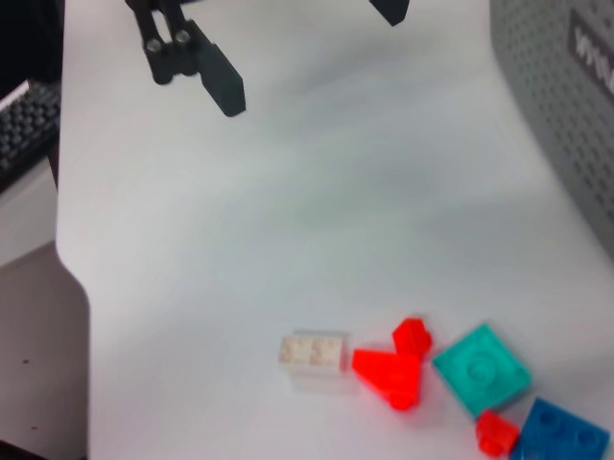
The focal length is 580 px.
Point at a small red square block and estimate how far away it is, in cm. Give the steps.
Position in the image: (413, 339)
Edge pixels: (393, 338), (431, 338)
Apparent size = 431 − 393 = 38 px
Actual size ≈ 1.8 cm
Distance from the camera = focal length × actual size / apparent size = 580 × 1.8 / 38 = 27.5 cm
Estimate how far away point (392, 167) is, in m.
0.351
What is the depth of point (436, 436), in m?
0.260
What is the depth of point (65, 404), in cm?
90.5
